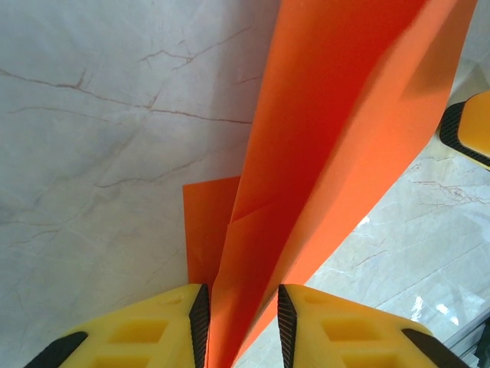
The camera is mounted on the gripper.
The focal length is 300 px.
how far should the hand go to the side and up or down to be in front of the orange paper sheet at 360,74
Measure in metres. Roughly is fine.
right by 0.03 meters; up by 0.06 meters
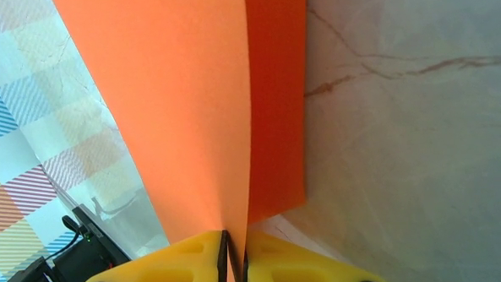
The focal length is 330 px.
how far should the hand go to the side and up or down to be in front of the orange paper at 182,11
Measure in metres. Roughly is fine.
left by 0.01 meters; up by 0.06 meters
